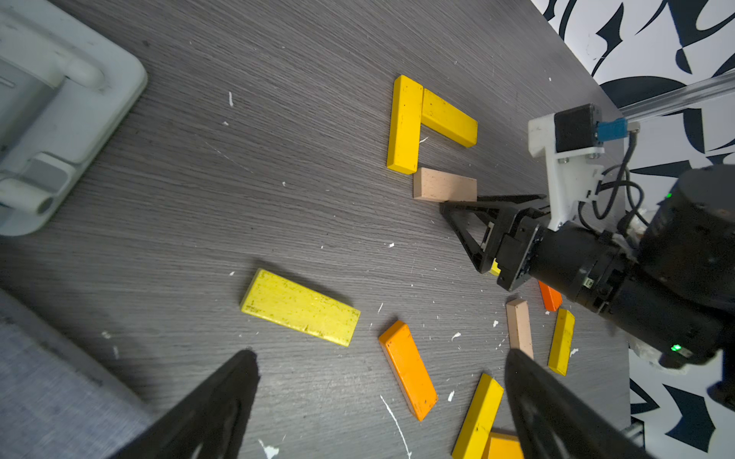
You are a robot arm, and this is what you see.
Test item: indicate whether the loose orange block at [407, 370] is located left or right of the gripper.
right

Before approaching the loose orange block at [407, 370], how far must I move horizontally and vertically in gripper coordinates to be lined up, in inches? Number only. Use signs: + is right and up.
1.2, -5.3

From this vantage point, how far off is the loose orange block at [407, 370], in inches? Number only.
9.3

